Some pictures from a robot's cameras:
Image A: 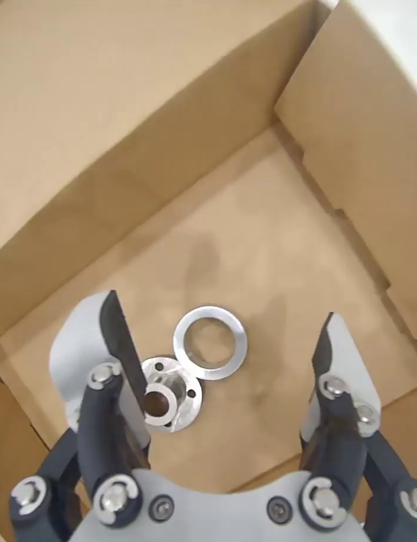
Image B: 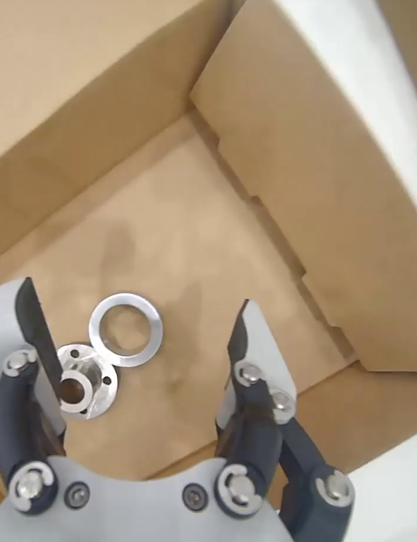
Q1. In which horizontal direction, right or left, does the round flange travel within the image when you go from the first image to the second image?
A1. left

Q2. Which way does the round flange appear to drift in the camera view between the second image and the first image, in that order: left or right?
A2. right

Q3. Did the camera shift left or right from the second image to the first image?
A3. left

